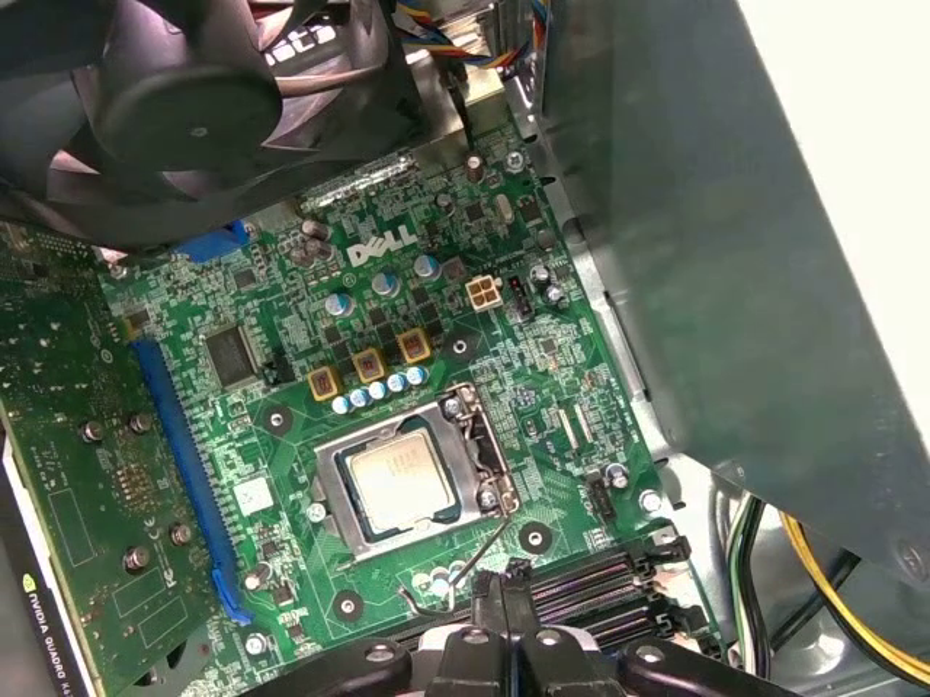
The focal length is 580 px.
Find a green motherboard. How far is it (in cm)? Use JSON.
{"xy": [395, 385], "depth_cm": 20.6}
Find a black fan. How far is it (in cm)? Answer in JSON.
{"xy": [156, 124], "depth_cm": 11.3}
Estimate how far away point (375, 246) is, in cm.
21.5
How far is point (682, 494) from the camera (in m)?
0.213
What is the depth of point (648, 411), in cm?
21.5
